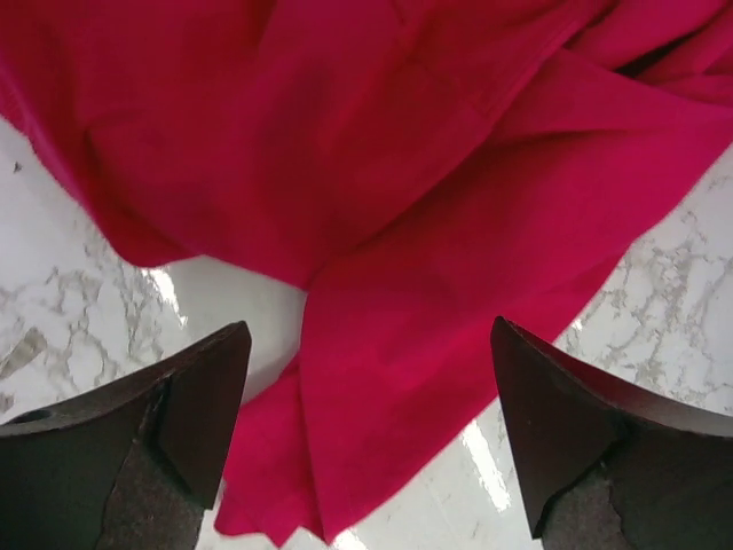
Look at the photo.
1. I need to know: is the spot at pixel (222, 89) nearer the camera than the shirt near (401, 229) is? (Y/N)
Y
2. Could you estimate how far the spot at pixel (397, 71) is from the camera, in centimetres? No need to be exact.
The camera is 16 centimetres from the spot at pixel (397, 71).
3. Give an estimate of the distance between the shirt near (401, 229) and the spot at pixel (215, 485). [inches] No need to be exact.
Around 4 inches, point to point.
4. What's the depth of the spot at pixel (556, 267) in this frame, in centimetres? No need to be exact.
Close to 18 centimetres.
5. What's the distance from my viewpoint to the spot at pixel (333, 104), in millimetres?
160 millimetres.
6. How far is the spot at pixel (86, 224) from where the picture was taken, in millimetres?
Approximately 164 millimetres.
